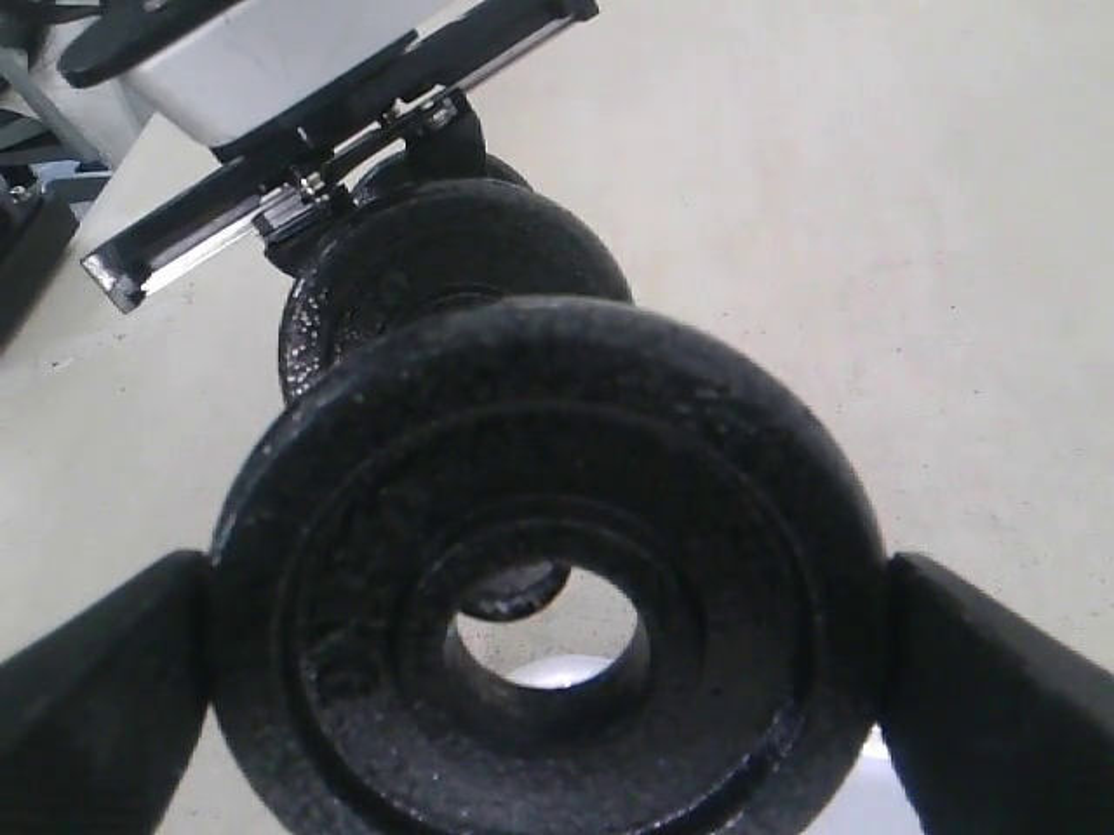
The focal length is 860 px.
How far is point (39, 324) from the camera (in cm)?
45.1
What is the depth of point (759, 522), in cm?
9.3
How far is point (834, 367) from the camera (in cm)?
37.4
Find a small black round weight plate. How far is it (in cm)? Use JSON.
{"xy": [594, 435], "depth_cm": 9.0}
